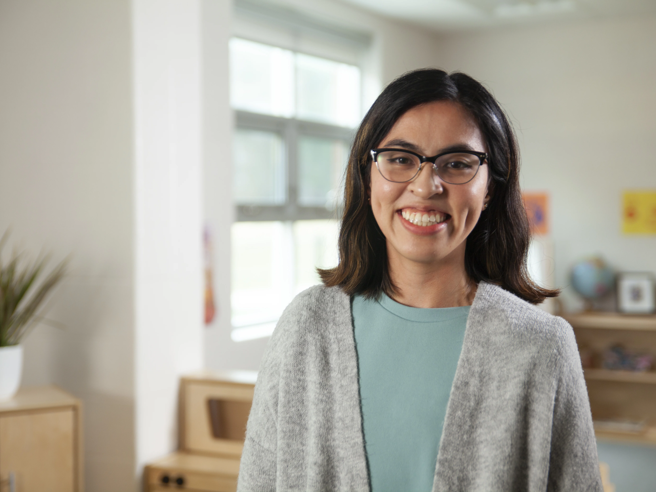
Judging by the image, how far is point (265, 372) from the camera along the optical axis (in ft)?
3.80

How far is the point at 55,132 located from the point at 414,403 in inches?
79.7

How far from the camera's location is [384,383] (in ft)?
3.41

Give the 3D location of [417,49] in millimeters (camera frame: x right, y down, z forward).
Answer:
(746, -1636, 5676)

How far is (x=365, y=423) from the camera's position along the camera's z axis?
3.38ft

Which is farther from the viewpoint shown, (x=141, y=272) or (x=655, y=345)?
(x=655, y=345)

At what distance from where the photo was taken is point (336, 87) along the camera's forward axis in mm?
5074

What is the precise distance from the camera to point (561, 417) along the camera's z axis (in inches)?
37.1

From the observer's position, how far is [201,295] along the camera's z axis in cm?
273

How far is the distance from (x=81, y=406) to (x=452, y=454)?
1.67 m

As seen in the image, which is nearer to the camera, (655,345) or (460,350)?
(460,350)

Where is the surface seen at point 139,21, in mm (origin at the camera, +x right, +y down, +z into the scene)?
(-664, -790, 2409)

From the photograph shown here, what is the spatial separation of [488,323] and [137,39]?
1865 millimetres

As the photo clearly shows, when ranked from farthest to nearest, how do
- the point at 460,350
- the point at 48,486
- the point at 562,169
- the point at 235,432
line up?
the point at 562,169 > the point at 235,432 > the point at 48,486 > the point at 460,350

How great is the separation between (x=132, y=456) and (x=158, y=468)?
10cm

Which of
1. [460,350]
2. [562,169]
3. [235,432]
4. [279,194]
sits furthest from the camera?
[562,169]

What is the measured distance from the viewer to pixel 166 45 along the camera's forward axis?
2.53 meters

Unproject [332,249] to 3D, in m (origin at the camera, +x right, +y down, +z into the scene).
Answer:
(0.03, 0.02, 4.73)

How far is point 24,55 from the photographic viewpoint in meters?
2.61

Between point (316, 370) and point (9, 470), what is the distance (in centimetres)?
154

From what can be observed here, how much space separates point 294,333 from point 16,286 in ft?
5.27

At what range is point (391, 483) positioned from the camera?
100 centimetres

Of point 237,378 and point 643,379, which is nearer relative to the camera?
point 237,378
